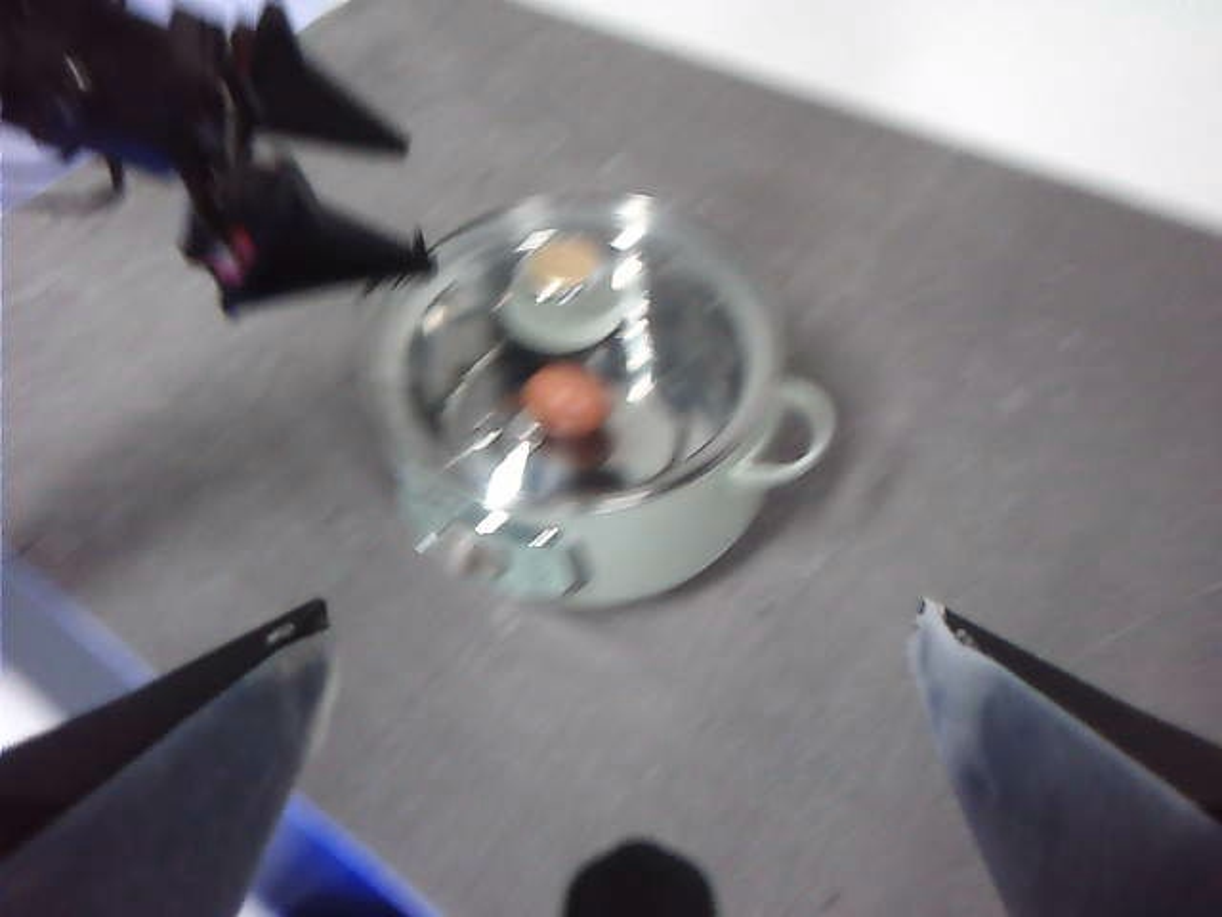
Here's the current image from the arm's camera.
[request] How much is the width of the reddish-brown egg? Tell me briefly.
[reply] Just about 5.5 cm.
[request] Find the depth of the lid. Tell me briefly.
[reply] Around 46.3 cm.
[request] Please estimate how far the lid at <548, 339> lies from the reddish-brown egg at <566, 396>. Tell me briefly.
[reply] About 7.1 cm apart.
